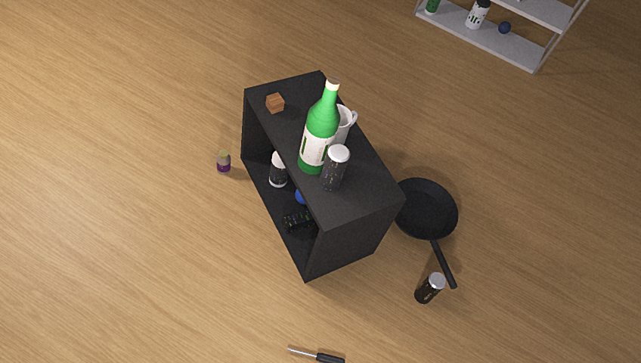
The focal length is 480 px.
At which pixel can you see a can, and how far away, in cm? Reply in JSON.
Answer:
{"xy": [334, 167], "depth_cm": 113.0}

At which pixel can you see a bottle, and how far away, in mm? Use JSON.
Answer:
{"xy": [320, 128], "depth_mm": 1088}

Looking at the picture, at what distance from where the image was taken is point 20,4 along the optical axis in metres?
1.85

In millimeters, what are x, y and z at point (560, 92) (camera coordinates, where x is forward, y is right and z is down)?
(2107, 1048, -388)

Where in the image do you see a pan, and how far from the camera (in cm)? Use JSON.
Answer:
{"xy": [428, 216], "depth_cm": 162.7}

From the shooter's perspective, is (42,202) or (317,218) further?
(42,202)

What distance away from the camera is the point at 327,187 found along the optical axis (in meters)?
1.20

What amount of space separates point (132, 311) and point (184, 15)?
123.0 centimetres

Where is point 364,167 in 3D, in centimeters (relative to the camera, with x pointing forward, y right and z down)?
(127.9, 11.7, -3.7)

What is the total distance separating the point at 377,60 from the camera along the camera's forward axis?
2.02 m

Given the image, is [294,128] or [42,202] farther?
[42,202]

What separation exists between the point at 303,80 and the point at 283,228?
0.45 metres

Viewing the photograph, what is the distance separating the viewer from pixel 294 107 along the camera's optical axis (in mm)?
1354

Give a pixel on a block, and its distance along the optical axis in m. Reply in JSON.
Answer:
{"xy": [274, 103], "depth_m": 1.301}

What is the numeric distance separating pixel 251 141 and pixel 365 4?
1043 mm

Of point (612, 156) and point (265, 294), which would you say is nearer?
point (265, 294)

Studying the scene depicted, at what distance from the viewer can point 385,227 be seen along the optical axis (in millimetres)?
1353

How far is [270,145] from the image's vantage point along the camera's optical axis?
5.333ft

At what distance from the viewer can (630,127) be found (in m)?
2.06

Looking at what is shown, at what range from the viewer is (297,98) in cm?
137.3

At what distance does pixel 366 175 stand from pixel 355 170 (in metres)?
0.03
